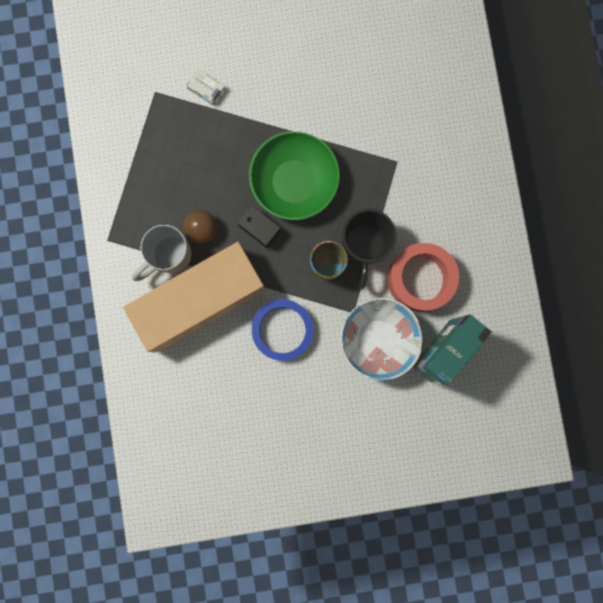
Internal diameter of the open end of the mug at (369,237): 78 millimeters
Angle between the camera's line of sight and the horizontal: 85°
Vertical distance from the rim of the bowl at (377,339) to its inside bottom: 64 millimeters
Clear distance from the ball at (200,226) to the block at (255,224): 35 millimeters
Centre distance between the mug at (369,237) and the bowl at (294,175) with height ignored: 160 millimeters
